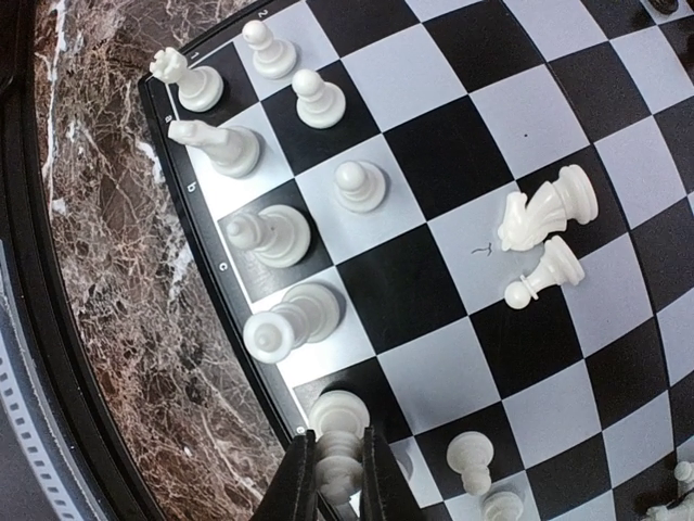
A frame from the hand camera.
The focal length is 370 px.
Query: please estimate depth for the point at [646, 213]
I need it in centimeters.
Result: ~9.5 centimeters
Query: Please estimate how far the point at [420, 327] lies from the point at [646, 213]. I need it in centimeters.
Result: ~8.9 centimeters
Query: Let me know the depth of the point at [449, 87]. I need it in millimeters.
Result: ~107 millimeters
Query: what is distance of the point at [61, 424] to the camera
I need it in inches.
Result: ~6.6 inches
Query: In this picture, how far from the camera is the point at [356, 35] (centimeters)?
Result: ~11.3 centimeters
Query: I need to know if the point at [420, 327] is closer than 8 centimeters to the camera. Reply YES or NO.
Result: NO
